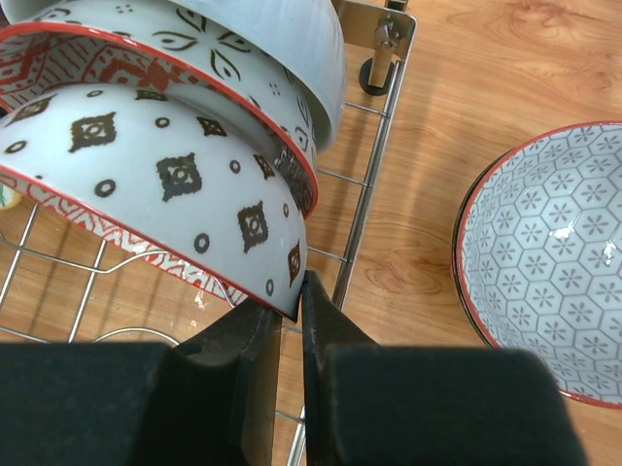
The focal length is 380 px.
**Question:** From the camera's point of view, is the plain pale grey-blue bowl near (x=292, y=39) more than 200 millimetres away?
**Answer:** no

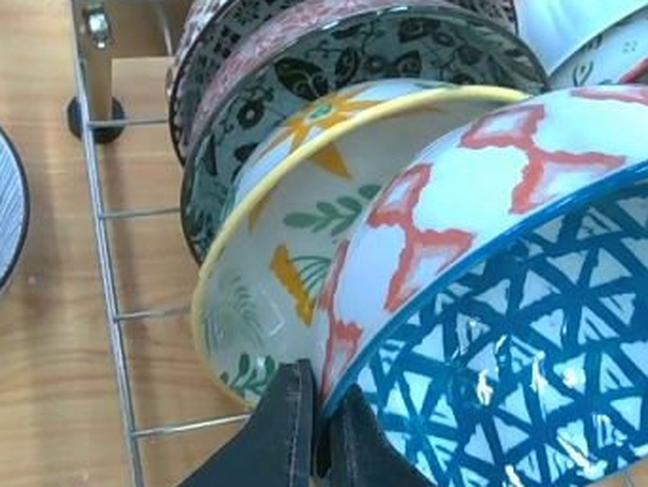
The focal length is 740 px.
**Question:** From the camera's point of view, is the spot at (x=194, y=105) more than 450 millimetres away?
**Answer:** no

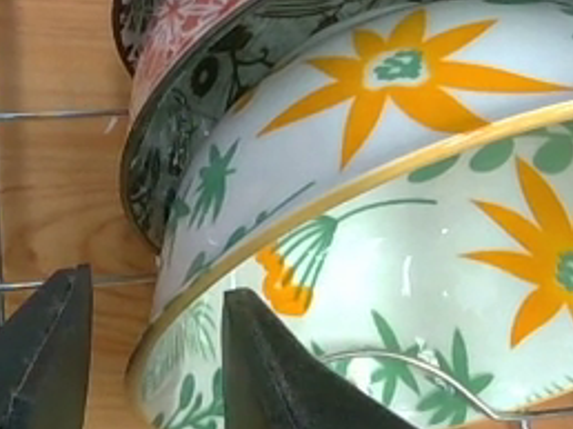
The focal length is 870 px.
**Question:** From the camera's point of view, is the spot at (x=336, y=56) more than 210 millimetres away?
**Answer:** no

